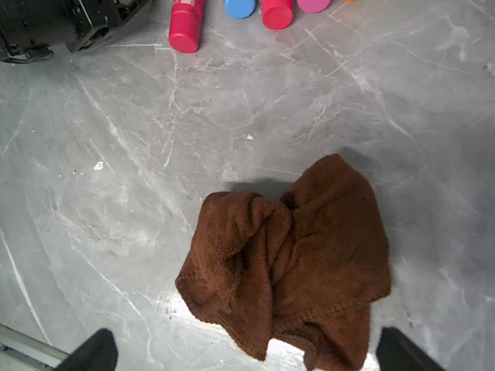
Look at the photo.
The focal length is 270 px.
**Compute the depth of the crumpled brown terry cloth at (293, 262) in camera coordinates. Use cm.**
approximately 20.6 centimetres

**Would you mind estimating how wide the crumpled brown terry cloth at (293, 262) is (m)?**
approximately 0.147 metres

